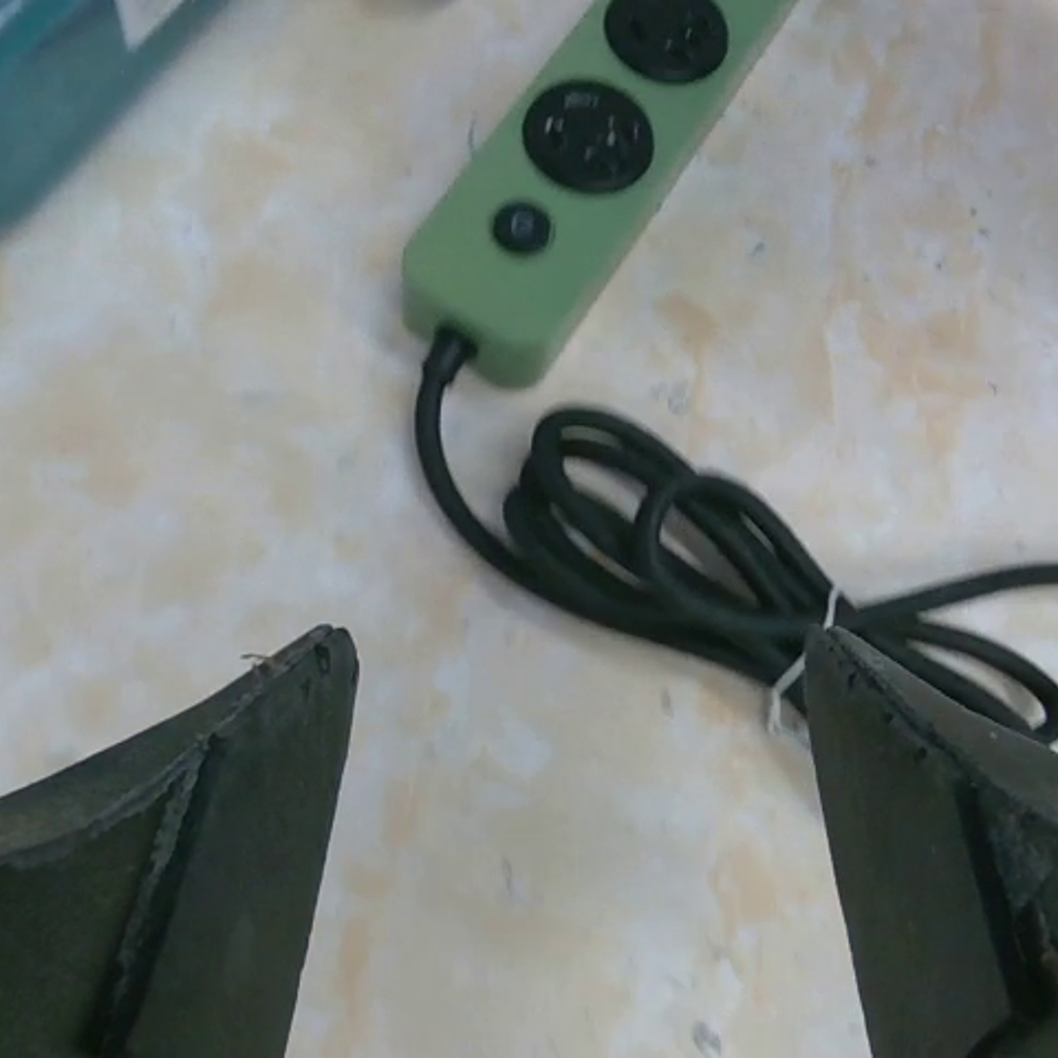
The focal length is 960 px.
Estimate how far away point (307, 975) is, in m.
0.230
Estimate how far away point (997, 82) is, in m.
0.324
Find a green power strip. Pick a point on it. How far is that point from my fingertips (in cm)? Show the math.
Where the fingertips would meet: at (577, 653), depth ≈ 14.9 cm
Green power strip: at (525, 236), depth ≈ 25.2 cm
Forward = object depth − fingertip depth = 25.2 − 14.9 = 10.3 cm
Right of the fingertips ≈ -1.4 cm
Down from the fingertips ≈ -9.7 cm
Total distance = √(forward² + right² + down²) = √(10.3² + (-1.4)² + (-9.7)²) = 14.2 cm
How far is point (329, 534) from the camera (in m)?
0.256
